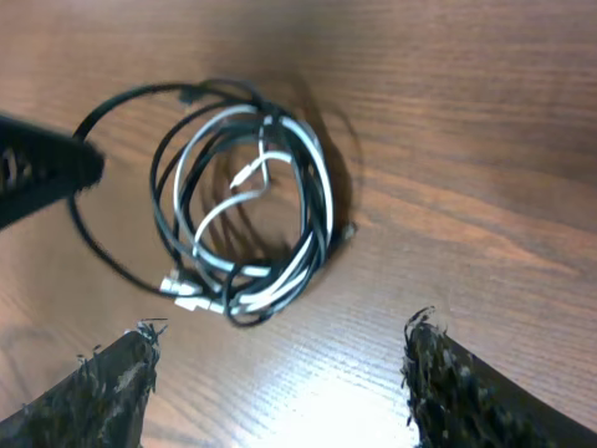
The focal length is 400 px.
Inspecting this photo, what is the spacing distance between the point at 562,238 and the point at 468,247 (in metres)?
0.05

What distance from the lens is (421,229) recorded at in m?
0.26

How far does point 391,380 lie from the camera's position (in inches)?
9.79

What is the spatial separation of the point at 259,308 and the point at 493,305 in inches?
5.74

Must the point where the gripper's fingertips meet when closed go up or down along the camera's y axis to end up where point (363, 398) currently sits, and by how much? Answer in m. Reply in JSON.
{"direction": "down", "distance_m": 0.074}

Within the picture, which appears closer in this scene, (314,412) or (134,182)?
(314,412)

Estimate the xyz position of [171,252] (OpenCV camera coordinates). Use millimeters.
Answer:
(-107, 24, 332)

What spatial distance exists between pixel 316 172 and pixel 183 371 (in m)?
0.19

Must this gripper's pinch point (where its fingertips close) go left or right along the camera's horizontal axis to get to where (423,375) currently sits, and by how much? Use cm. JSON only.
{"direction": "right", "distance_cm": 3.3}

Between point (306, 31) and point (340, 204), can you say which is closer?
point (340, 204)

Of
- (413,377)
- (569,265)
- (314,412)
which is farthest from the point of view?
(314,412)

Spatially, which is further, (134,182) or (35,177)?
(134,182)

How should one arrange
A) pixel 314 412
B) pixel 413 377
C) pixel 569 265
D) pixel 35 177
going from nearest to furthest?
pixel 413 377 < pixel 35 177 < pixel 569 265 < pixel 314 412

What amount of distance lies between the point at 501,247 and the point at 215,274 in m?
0.19

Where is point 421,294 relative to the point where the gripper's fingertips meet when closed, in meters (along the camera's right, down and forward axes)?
(0.081, 0.008, 0.155)

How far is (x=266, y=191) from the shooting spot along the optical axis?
1.009 feet

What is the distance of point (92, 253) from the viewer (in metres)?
0.38

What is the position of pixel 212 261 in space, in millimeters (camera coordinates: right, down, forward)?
(-63, 28, 291)

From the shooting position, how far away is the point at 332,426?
0.847ft

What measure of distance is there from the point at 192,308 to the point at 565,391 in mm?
244

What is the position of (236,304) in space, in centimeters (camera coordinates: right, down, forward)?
(-4.4, 5.7, 28.5)

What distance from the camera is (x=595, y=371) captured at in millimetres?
210

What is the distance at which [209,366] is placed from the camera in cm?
30.4

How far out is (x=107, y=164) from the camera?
39.1cm

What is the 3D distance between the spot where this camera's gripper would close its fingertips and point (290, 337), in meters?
0.19

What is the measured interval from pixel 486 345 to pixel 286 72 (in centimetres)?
23.4

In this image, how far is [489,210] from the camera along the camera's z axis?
0.24 meters
